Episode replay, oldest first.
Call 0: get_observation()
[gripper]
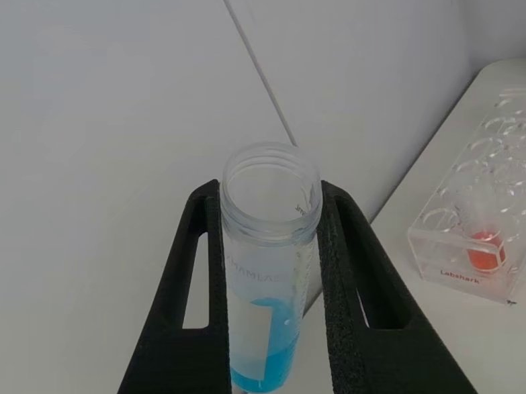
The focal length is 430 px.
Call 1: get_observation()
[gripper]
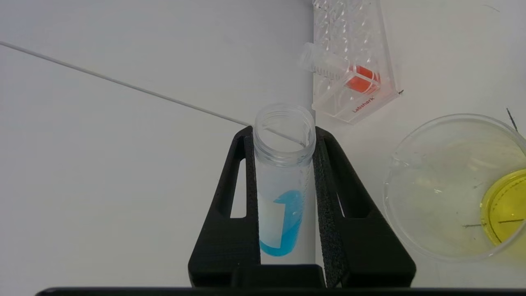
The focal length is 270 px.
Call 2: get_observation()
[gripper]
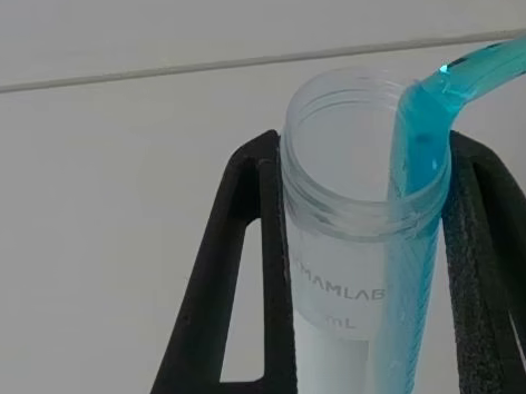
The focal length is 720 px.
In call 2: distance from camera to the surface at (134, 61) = 17.8 in
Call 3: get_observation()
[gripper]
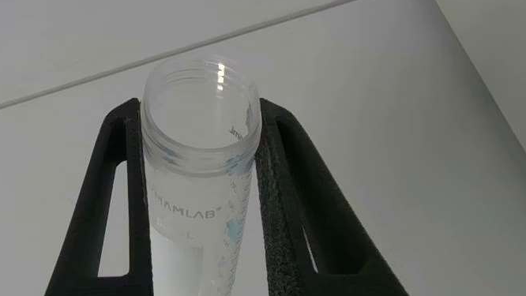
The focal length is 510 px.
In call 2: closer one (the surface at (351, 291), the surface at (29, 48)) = the surface at (351, 291)
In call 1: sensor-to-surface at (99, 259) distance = 11.8 in
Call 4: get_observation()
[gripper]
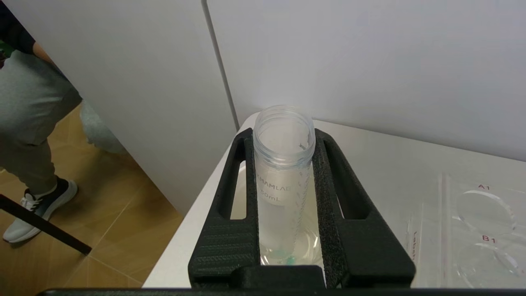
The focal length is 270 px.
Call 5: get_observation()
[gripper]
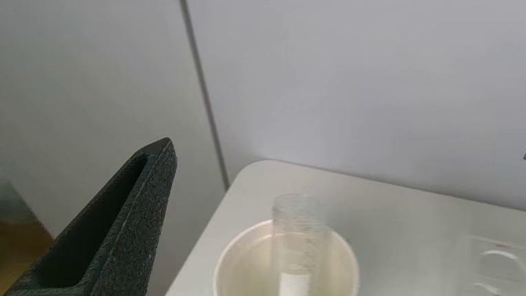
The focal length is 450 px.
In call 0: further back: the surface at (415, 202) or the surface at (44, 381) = the surface at (415, 202)
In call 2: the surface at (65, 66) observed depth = 17.9 in
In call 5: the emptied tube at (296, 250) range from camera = 11.2 in
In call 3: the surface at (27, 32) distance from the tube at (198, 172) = 16.2 in
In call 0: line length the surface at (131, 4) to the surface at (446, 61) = 19.9 in
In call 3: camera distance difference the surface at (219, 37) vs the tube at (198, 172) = 12.9 in
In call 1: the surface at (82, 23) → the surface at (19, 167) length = 9.3 in
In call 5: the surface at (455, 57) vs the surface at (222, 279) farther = the surface at (455, 57)
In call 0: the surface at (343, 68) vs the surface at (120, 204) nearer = the surface at (120, 204)
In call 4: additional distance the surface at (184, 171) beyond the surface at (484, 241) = 19.0 in
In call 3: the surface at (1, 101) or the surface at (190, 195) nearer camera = the surface at (190, 195)
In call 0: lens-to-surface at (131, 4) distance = 13.4 in
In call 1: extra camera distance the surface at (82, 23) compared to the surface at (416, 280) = 5.9 in
